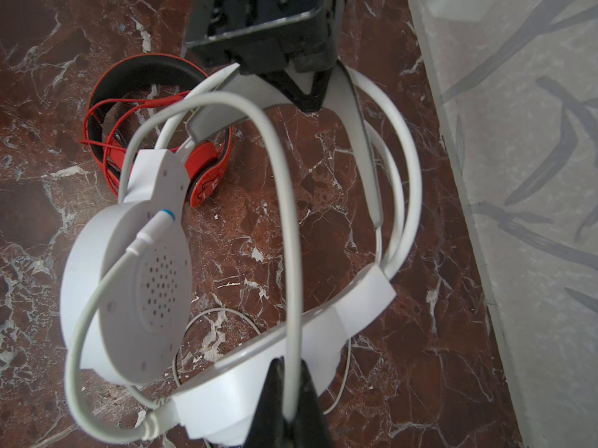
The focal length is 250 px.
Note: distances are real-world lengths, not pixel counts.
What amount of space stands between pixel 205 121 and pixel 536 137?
459 mm

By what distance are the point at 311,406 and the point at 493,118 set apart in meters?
0.521

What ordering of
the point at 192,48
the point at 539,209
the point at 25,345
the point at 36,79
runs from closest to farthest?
the point at 192,48 < the point at 25,345 < the point at 36,79 < the point at 539,209

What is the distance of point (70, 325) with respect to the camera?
10.3cm

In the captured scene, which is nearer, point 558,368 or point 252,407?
point 252,407

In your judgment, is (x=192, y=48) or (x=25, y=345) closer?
(x=192, y=48)

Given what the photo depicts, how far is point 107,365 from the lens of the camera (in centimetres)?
10.9

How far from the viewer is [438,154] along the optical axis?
1.525 ft

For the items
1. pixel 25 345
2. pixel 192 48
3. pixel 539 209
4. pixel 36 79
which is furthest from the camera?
pixel 539 209

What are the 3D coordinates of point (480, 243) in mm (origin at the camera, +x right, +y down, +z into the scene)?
(332, 34, 485)

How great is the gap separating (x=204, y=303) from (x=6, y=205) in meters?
0.271

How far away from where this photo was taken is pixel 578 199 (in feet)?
1.166

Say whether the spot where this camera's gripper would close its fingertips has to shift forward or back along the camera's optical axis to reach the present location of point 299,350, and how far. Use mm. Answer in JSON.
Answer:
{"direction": "back", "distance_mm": 22}

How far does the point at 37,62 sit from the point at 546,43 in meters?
0.681

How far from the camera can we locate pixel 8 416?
0.272 m

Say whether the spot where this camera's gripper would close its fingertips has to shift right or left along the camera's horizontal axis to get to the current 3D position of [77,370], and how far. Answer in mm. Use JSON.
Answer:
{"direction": "left", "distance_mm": 86}

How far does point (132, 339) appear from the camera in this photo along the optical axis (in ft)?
0.404

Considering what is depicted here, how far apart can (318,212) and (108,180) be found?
0.273m

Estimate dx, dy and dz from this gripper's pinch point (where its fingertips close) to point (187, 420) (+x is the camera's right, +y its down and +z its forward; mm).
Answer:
(-46, 36, 22)

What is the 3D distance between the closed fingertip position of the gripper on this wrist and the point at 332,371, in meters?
0.045

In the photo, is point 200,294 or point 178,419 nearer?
point 178,419

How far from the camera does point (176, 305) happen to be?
16.4 cm

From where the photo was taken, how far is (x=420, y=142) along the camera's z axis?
18.08 inches

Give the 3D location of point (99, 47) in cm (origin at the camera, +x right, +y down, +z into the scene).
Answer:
(-28.5, -23.5, 34.5)

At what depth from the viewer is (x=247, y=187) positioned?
37.4cm

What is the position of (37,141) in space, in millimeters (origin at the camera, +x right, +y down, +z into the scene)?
(-343, -101, 312)

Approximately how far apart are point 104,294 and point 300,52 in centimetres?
13.1
